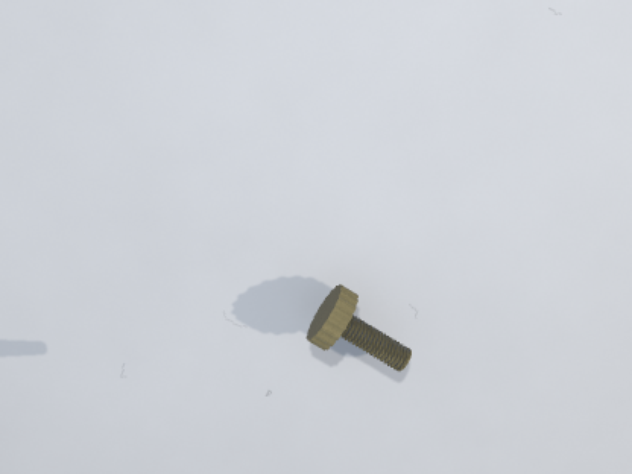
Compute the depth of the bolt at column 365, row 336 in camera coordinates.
19.4 cm or so.

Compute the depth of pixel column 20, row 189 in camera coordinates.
19.6 cm or so.

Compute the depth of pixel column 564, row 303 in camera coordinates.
20.4 cm or so.

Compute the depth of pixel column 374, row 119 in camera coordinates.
19.0 cm or so.

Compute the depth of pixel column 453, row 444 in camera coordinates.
21.7 cm or so.

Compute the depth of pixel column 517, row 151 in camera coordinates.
19.2 cm or so.

